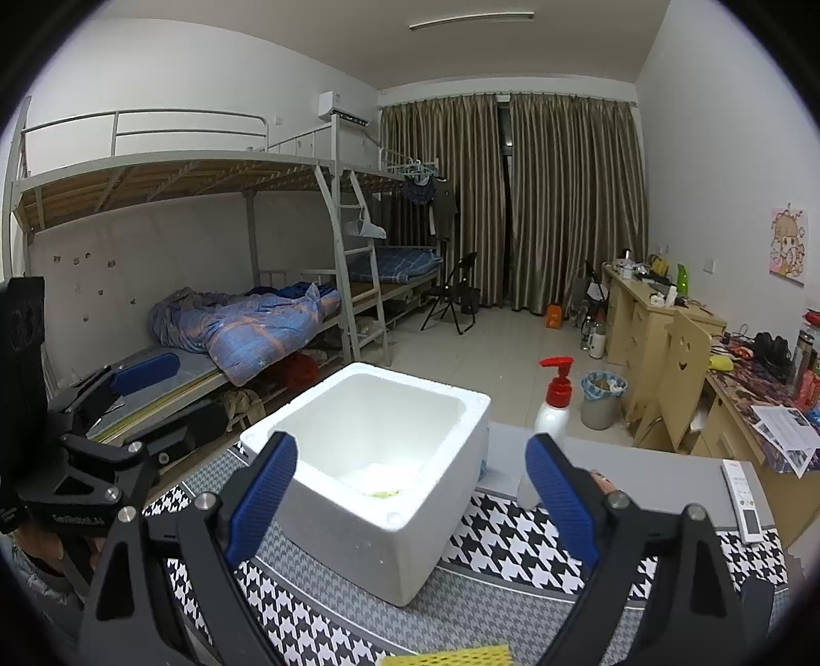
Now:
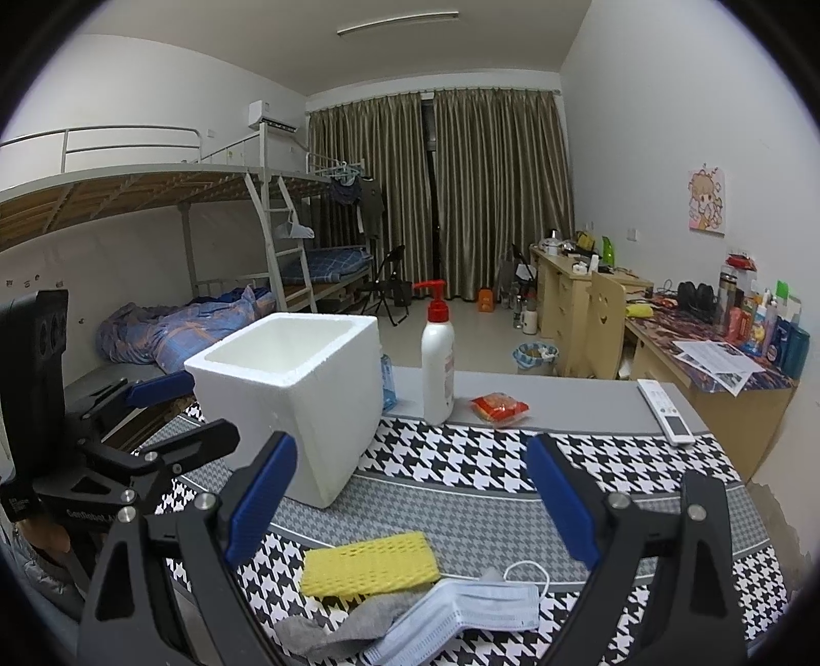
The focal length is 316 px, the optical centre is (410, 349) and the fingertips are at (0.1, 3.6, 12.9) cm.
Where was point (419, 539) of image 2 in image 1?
[504, 651]
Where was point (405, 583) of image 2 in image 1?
out of view
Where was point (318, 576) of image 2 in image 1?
out of view
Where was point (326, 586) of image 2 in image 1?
out of view
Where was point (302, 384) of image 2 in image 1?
[411, 523]
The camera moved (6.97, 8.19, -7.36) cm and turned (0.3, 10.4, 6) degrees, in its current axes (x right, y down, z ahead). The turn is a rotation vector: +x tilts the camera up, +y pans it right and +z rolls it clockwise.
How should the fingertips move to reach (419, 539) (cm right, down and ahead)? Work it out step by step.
In image 1: (504, 651)
Lens distortion: too large to triangulate
Estimated depth: about 24.6 cm
Right of the camera: about 0.8 cm
Down from the camera: about 17.1 cm
From the fingertips = (right, down, depth) - fingertips = (0.8, 17.1, 24.6) - (0.1, 3.6, 12.9) = (0.7, 13.5, 11.7) cm
Would the fingertips close on that exact spot? no
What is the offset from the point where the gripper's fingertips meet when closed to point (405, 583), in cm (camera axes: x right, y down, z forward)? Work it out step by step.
In image 1: out of view, so can't triangulate
Estimated depth: about 19.2 cm
Right of the camera: about -0.4 cm
Down from the camera: about 18.0 cm
From the fingertips = (right, down, depth) - fingertips = (-0.4, 18.0, 19.2) - (0.1, 3.6, 12.9) = (-0.5, 14.4, 6.3) cm
Would the fingertips close on that exact spot? no
